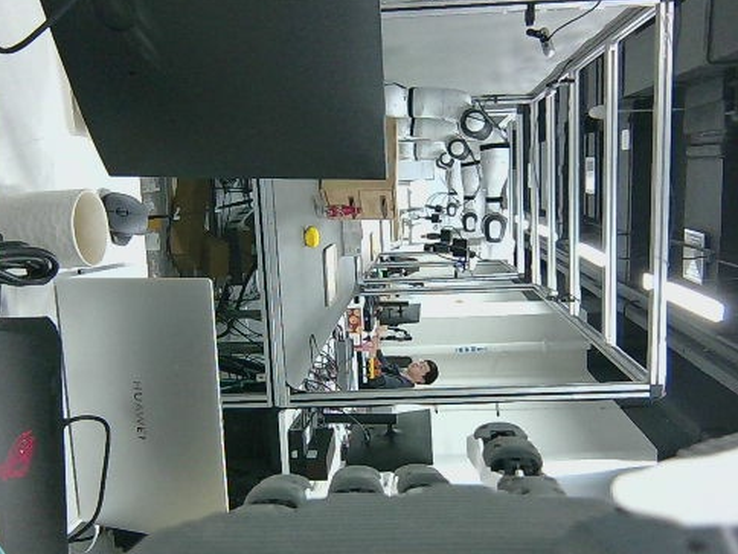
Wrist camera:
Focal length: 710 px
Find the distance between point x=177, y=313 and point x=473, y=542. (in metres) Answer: about 0.754 m
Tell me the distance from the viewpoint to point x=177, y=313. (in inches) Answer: about 31.8 in
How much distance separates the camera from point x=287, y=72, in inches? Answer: about 28.4 in
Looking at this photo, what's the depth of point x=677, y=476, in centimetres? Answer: about 10.0 cm
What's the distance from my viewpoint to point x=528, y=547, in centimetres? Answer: about 8.8 cm
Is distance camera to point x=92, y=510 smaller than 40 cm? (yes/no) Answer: no
